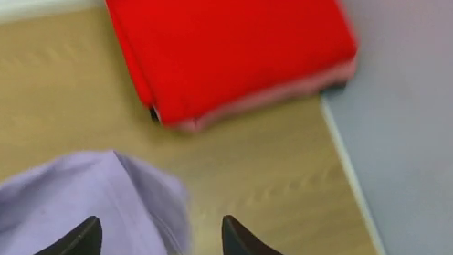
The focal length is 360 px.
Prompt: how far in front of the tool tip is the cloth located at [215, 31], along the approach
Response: Roughly 27.2 centimeters ahead of the tips.

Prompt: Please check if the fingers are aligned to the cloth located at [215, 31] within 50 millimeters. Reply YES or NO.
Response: NO

